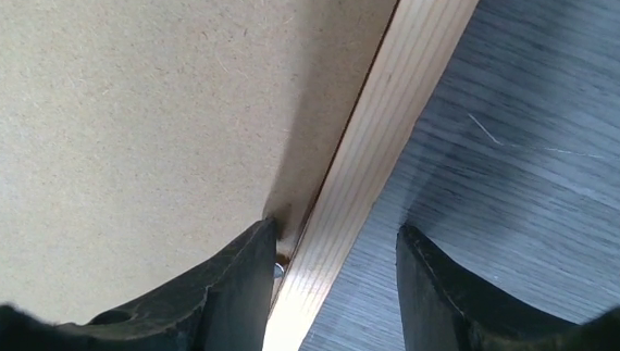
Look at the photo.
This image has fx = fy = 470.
1. The point at <228, 91> is how far from the point at <565, 92> (cm)? Tell me briefly.
My estimate is 8.9 cm.
2. please estimate depth for the point at <500, 74>
Answer in cm. Tell me briefly.
I'd say 11.4 cm.
3. Determine whether the point at <207, 263> or the point at <228, 91> is closer to the camera. Tell me briefly.
That would be the point at <207, 263>.
